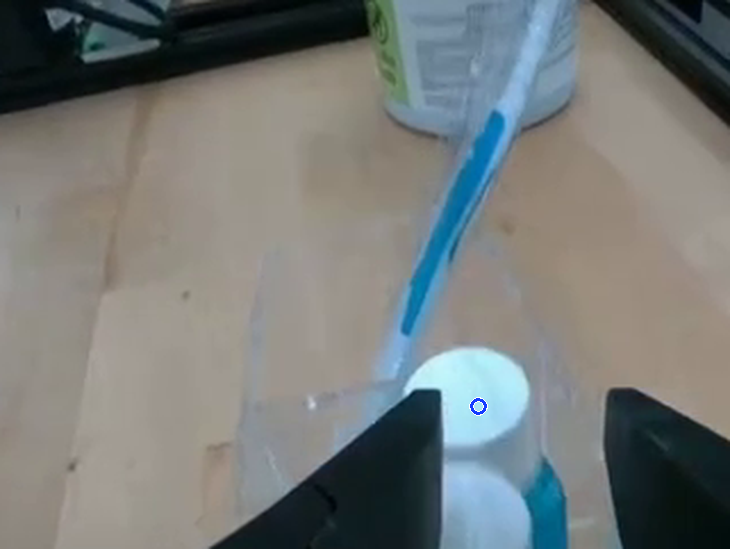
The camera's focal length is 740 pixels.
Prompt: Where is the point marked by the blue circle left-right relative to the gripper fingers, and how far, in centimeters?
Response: The side-to-side move that centers the gripper on the point marked by the blue circle is 0.6 cm left.

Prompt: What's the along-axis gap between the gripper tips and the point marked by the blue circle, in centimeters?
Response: For the fingertips to be even with the point marked by the blue circle, the arm must advance 1.1 cm.

